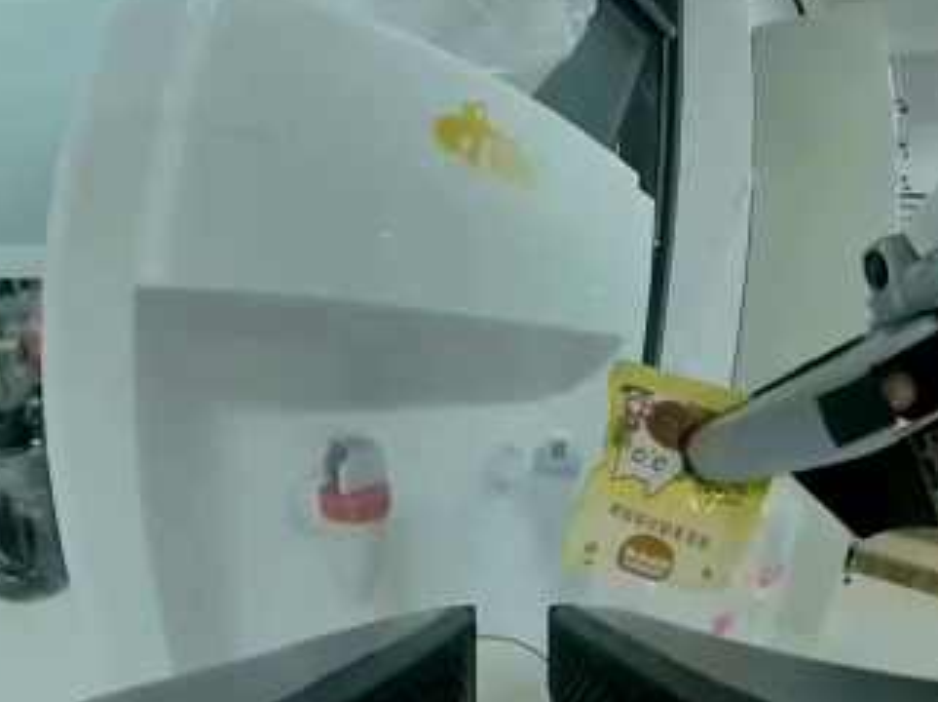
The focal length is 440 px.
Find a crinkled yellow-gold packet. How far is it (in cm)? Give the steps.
Location: (647, 519)
Edge pixels: (600, 464), (761, 510)
Size in pixels = sqrt((761 - 600)**2 + (510 - 464)**2) = 167 px
Physical size ~ 7.0 cm
Depth = focal length * physical size / size in pixels = 440 * 7.0 / 167 = 18.4 cm
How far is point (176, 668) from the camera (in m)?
0.138
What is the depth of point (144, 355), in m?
0.113
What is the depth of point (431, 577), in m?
0.247
